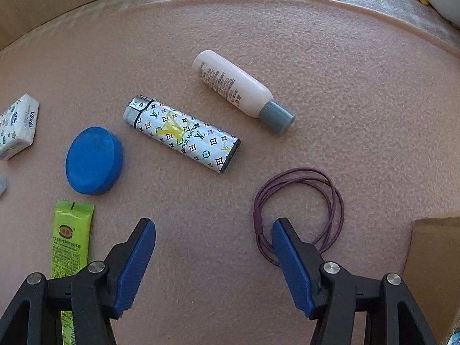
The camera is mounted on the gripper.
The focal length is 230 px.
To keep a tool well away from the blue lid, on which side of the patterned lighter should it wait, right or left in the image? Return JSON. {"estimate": "right"}
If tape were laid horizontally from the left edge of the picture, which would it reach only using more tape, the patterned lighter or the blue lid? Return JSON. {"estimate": "the patterned lighter"}
